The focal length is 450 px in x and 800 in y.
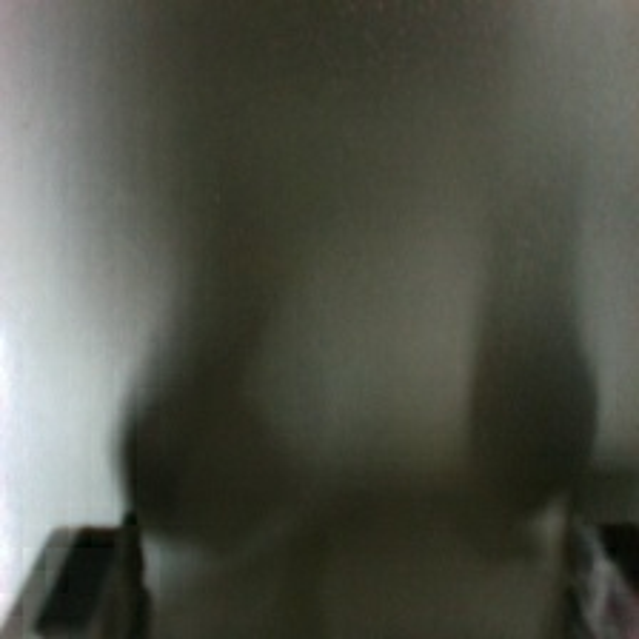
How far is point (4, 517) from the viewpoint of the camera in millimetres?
85

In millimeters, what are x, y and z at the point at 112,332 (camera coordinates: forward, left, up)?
(76, 36, -2)

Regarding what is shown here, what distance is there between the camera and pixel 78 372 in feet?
0.26

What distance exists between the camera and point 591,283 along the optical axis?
7.6 cm

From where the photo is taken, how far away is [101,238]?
0.236 feet

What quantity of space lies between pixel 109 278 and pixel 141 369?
10 mm

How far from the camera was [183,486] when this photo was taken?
8.4 cm

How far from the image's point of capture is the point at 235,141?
0.226 ft

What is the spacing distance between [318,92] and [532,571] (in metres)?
0.07

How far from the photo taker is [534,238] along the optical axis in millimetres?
74

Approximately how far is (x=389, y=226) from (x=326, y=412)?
22mm

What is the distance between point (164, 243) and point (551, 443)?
7.2 cm

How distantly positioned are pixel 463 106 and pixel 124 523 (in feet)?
0.24

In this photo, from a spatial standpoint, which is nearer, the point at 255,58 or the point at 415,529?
the point at 255,58

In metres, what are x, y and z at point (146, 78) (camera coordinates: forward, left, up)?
(0.066, 0.026, 0.019)

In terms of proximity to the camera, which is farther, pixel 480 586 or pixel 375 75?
pixel 480 586

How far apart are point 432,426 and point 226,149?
45mm

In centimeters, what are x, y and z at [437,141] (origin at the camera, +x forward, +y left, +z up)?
(7.0, -1.8, 1.5)

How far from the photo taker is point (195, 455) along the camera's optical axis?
0.08m

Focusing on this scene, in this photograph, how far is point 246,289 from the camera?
75 mm

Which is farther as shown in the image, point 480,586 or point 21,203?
point 480,586
